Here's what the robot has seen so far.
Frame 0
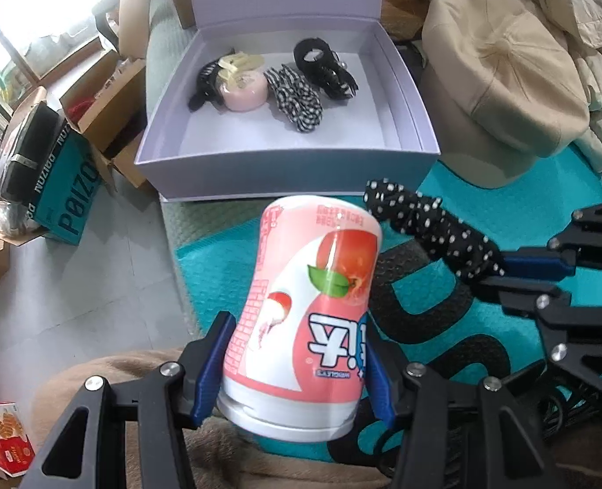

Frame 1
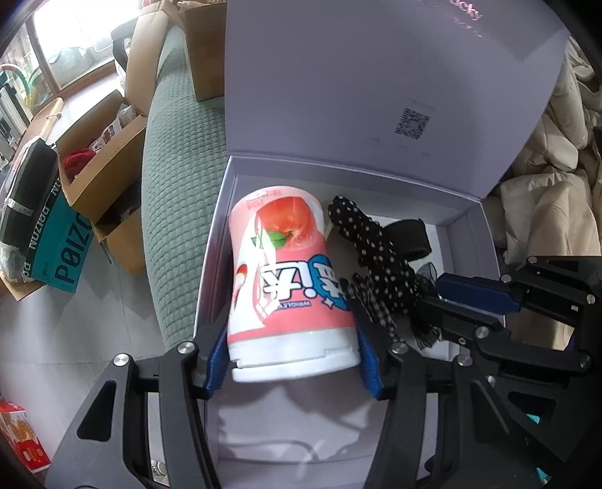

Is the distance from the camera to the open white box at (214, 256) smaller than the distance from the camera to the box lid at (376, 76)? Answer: No
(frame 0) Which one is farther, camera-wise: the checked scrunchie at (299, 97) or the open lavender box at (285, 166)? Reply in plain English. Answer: Out of the checked scrunchie at (299, 97) and the open lavender box at (285, 166), the one further from the camera is the checked scrunchie.
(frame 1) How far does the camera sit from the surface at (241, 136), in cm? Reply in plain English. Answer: From the lens, the surface at (241, 136) is about 13.3 cm away.
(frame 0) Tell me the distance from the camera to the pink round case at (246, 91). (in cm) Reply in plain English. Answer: The camera is separated from the pink round case at (246, 91) by 23.1 cm.
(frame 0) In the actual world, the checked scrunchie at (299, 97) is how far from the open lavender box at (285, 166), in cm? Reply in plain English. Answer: The estimated distance from the open lavender box at (285, 166) to the checked scrunchie at (299, 97) is 9.1 cm.
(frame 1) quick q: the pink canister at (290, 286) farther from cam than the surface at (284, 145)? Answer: No
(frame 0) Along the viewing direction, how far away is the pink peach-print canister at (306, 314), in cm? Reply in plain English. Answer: The pink peach-print canister at (306, 314) sits 8.3 cm from the camera.
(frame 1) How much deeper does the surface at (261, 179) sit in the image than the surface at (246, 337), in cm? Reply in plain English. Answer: With the surface at (246, 337) set to zero depth, the surface at (261, 179) sits at 8.0 cm.
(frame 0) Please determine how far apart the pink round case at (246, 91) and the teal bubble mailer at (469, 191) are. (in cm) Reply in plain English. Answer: The vector from the pink round case at (246, 91) to the teal bubble mailer at (469, 191) has a length of 23.6 cm.
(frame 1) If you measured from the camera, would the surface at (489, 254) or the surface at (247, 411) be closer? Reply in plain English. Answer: Of the surface at (489, 254) and the surface at (247, 411), the shallower in depth is the surface at (247, 411).
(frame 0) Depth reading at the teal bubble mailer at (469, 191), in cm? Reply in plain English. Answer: In camera coordinates, the teal bubble mailer at (469, 191) has a depth of 21.7 cm.
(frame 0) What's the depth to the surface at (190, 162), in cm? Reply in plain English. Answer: Measured from the camera, the surface at (190, 162) is 16.8 cm away.
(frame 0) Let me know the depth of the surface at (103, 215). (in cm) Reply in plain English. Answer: The depth of the surface at (103, 215) is 70.7 cm.
